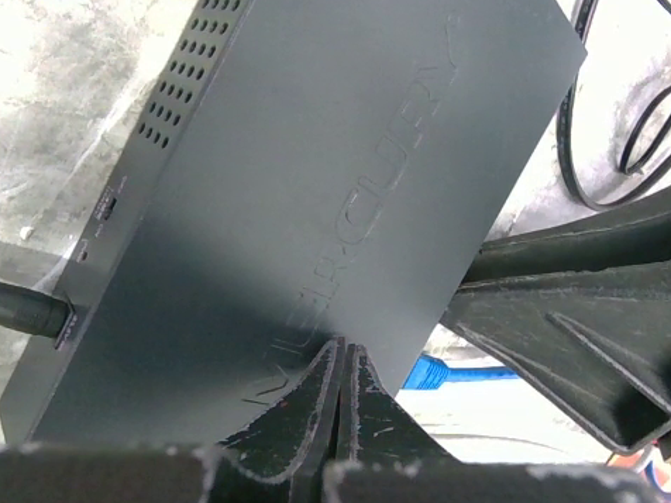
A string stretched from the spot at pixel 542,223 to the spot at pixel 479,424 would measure 10.3 cm.
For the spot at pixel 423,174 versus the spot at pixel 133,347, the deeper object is the spot at pixel 423,174.
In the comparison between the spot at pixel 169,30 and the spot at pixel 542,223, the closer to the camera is the spot at pixel 169,30.
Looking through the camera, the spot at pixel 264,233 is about 12.5 cm away.
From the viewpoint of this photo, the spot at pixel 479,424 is 26.1 cm away.
